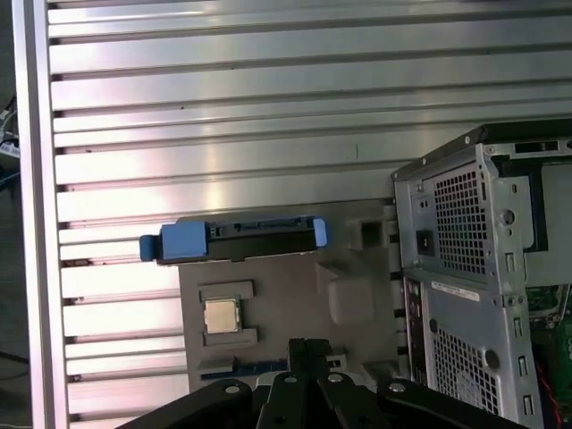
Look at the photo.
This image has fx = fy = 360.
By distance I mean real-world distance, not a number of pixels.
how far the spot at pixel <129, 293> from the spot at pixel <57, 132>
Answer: 190 mm
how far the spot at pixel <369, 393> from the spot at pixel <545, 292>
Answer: 348 mm
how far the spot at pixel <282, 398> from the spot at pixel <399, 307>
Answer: 304 mm
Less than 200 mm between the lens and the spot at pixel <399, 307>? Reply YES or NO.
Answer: NO
